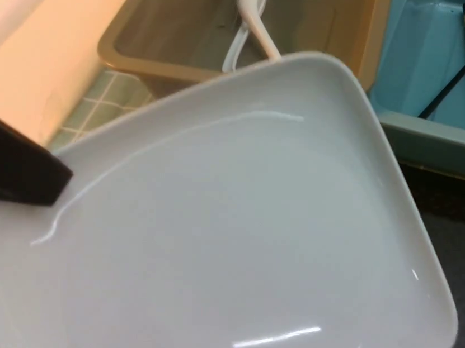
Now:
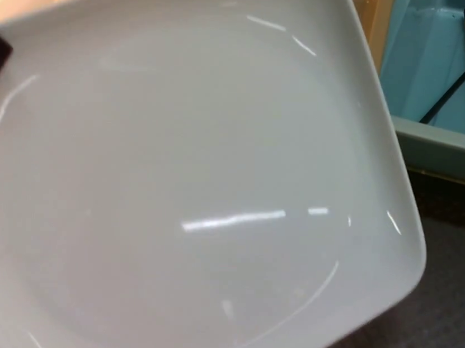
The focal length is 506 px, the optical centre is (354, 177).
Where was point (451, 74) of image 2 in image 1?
[449, 68]
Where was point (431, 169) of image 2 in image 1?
[429, 164]
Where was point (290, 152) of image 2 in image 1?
[288, 147]
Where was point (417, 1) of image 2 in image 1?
out of view
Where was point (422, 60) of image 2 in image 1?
[421, 55]
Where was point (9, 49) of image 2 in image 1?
moved
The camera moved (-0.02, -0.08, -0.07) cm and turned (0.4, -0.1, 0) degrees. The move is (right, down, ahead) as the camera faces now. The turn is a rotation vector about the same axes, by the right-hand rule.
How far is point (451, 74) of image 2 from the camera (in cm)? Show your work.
Same point in image 1: (449, 68)
Lens distortion: small
Corrected for the turn = (449, 68) rotated by (-0.4, 0.1, 0) degrees = (450, 72)
Disparity in y = 72 - 74 = -2 px, too small to triangulate
Depth by eye ≈ 53.5 cm
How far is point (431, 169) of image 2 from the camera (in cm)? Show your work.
Same point in image 1: (429, 164)
Lens distortion: small
Corrected for the turn = (429, 164) rotated by (-0.4, 0.1, 0) degrees = (430, 168)
Disparity in x = 430 - 431 = -1 px, too small to triangulate
Depth by eye ≈ 45.9 cm
